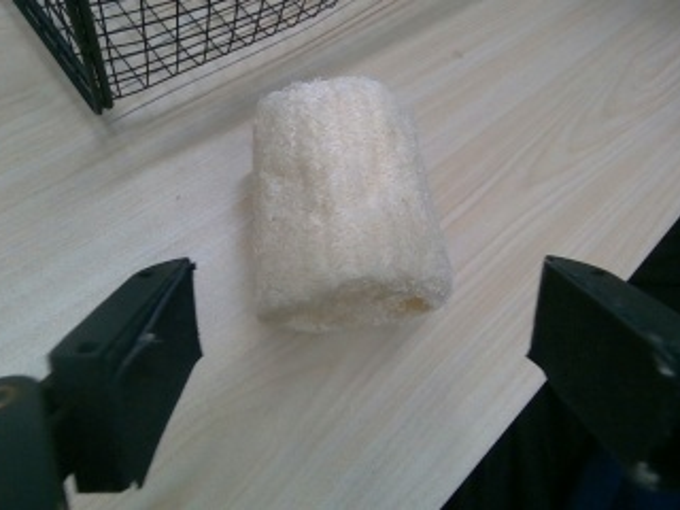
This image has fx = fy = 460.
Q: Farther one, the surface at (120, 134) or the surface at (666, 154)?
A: surface at (666, 154)
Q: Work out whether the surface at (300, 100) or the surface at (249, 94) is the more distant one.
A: surface at (249, 94)
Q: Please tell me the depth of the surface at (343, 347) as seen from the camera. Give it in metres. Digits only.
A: 0.187
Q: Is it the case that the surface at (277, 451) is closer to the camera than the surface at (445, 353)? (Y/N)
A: Y
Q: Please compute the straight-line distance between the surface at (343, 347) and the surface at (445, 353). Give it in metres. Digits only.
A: 0.046
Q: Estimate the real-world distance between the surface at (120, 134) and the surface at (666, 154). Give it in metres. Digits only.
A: 0.309
